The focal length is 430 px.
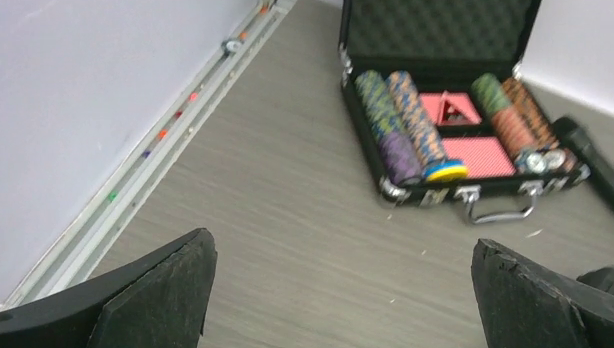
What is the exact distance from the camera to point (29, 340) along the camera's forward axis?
6.7cm

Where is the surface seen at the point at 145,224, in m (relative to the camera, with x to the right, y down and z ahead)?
(-0.156, 0.050, 0.438)

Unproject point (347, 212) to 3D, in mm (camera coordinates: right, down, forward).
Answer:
(47, 44, 484)

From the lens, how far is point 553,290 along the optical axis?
0.088 m

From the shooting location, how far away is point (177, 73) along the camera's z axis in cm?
57.2

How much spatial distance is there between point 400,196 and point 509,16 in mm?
351

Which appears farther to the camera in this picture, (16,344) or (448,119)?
(448,119)

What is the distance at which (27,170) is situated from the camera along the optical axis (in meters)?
0.372

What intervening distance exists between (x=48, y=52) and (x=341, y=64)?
0.392 m

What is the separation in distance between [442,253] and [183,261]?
1.307 feet

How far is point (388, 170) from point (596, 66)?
466mm

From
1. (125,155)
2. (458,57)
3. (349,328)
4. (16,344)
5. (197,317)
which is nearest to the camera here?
(16,344)

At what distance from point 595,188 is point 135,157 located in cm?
60.4

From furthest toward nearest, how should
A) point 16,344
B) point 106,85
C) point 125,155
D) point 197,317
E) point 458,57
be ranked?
point 458,57 > point 125,155 > point 106,85 > point 197,317 > point 16,344

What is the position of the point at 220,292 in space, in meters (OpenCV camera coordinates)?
(-0.079, 0.110, 0.406)

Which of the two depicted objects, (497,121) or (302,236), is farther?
(497,121)

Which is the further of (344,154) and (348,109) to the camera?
(348,109)

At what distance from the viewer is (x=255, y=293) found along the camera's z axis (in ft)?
1.342

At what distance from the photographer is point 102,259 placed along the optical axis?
1.345ft

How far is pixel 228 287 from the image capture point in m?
0.410

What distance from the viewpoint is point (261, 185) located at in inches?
19.20

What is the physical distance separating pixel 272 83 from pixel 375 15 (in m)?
0.164

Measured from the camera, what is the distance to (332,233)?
46.4 cm
